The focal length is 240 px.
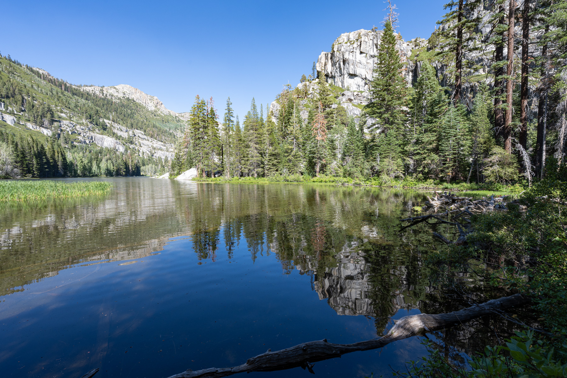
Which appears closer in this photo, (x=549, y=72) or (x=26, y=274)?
(x=26, y=274)

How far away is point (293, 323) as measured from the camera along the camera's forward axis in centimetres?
563

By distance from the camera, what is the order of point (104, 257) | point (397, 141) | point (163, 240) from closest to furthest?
1. point (104, 257)
2. point (163, 240)
3. point (397, 141)

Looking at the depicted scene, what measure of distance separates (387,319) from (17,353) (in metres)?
7.74

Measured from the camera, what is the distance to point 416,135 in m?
35.7

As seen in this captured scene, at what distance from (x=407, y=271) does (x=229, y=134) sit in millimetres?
70184

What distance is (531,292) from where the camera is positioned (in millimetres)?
4805

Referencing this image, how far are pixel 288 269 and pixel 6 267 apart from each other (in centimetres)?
1027

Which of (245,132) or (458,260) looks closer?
(458,260)

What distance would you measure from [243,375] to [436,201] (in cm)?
2032

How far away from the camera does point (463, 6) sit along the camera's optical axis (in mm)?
25828

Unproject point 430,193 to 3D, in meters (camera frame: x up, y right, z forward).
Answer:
(-0.51, 17.73, 28.97)

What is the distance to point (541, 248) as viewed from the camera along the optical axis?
5.97 meters

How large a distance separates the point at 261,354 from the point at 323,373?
120cm

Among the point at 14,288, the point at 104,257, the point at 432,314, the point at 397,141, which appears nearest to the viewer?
the point at 432,314

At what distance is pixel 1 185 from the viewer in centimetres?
2827

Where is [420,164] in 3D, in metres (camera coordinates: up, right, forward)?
(3.67, 20.96, 36.53)

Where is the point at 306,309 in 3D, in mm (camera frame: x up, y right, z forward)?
(-3117, 609, 6215)

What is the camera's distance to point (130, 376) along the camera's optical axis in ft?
13.7

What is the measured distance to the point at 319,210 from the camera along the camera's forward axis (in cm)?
1992

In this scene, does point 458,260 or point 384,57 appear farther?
point 384,57

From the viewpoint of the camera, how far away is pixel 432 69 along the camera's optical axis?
39094mm

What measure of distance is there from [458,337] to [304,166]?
5997 cm
